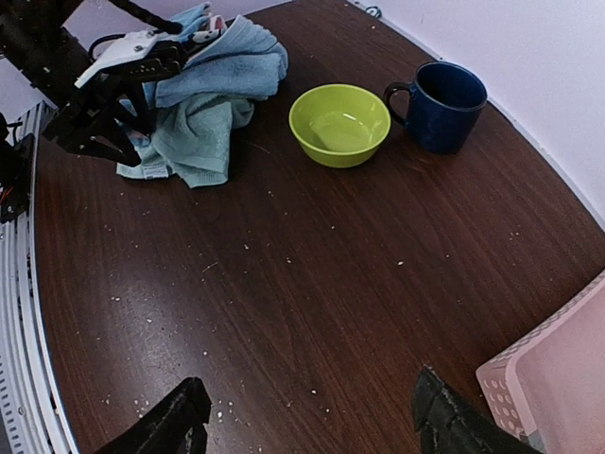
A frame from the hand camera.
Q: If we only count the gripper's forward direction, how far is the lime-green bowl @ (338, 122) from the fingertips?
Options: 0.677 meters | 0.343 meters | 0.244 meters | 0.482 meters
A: 0.343 meters
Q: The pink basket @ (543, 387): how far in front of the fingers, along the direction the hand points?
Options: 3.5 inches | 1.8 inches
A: 3.5 inches
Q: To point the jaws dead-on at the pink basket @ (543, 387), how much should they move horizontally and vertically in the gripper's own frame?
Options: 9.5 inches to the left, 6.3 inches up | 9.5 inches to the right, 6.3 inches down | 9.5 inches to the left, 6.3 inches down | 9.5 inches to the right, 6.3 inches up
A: 9.5 inches to the right, 6.3 inches down
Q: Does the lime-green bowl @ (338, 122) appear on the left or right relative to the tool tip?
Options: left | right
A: right
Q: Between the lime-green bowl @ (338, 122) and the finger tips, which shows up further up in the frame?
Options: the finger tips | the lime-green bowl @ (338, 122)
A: the lime-green bowl @ (338, 122)
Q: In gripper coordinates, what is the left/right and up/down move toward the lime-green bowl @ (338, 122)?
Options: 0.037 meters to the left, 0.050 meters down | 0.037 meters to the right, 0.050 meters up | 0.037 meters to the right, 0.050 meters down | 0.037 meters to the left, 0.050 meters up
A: 0.037 meters to the right, 0.050 meters up
